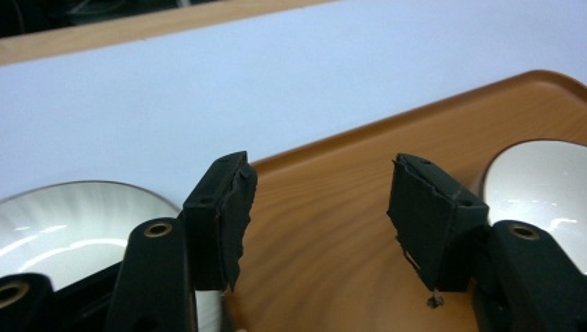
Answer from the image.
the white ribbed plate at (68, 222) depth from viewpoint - 19.3 cm
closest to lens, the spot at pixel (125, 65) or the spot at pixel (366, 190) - The spot at pixel (366, 190)
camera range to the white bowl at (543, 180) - 17.2 cm
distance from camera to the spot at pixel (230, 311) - 17.5 cm
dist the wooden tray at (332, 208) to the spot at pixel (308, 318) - 7.6 cm
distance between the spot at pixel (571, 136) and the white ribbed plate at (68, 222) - 41.2 cm
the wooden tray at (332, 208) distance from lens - 21.9 cm
